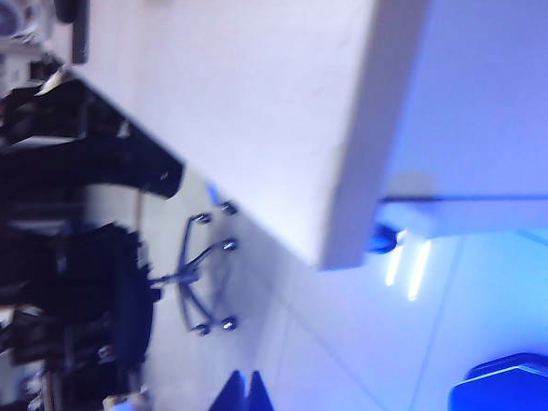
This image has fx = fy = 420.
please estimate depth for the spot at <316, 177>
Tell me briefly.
Maybe 168 millimeters.
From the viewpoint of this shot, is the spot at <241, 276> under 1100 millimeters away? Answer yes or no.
No
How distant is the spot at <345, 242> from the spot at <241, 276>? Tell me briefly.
Straight line: 1603 millimeters.
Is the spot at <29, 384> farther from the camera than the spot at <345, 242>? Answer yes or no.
Yes
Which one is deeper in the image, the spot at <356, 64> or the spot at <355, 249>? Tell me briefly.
The spot at <355, 249>, it's more distant.
